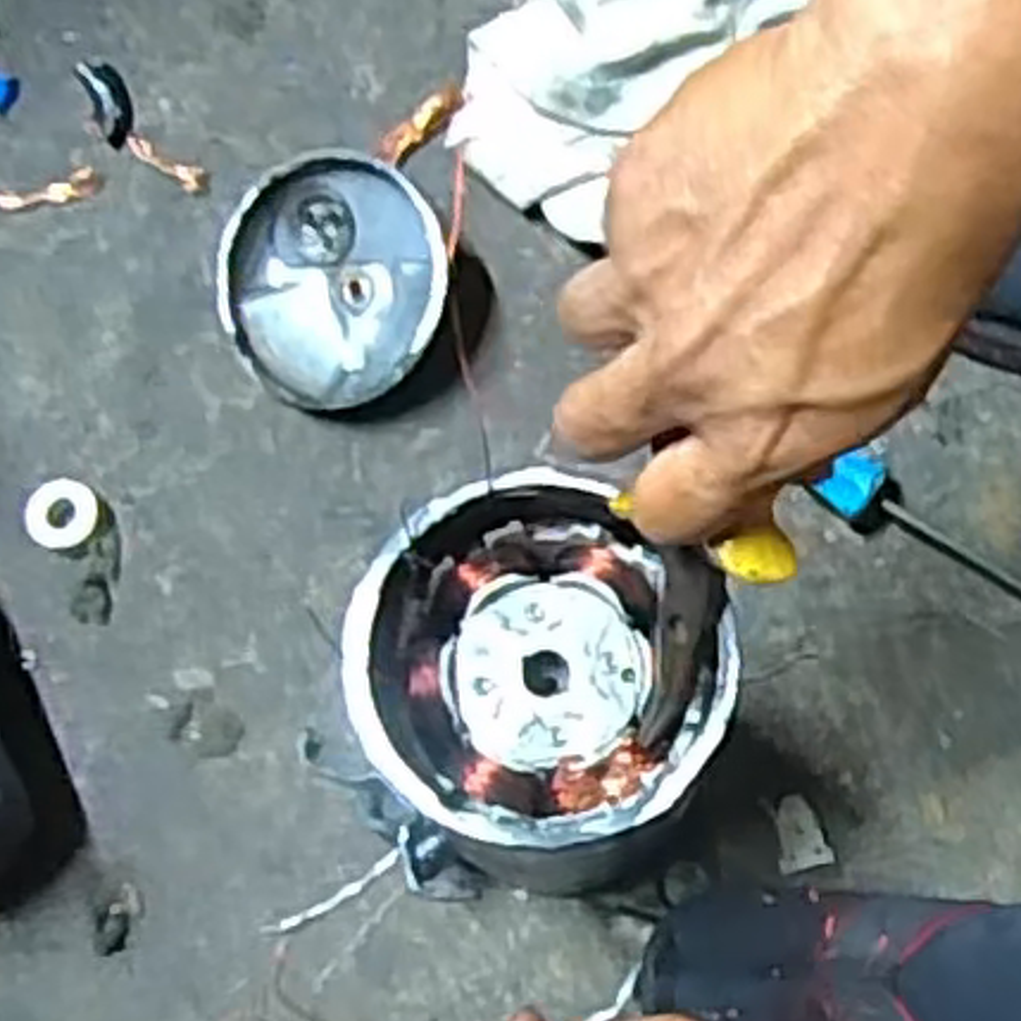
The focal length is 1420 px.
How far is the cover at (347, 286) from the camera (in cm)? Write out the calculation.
Edge pixels: (332, 154), (332, 420)
Real size ~ 11.7 cm
Size in pixels = 420 - 154 = 266 px
Depth = focal length * real size / size in pixels = 1420 * 11.7 / 266 = 62.5 cm
